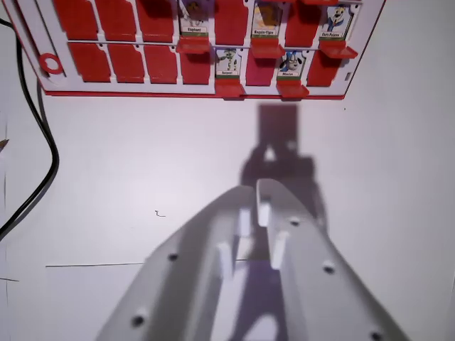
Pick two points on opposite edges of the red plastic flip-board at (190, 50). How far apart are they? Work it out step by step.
True size ≈ 30.4 cm
Edge pixels: (25, 50), (364, 50)
Size in pixels = 364 − 25 = 339 px
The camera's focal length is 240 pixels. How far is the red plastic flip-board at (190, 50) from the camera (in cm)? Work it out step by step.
Depth = focal length × true size ÷ size in pixels = 240 × 30.4 ÷ 339 = 21.5 cm
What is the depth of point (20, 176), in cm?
24.7
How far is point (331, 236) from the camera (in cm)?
26.9
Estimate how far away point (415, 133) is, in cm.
28.1
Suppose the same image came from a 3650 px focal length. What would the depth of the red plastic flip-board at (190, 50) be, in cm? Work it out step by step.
Depth = focal length × true size ÷ size in pixels = 3650 × 30.4 ÷ 339 = 327.3 cm
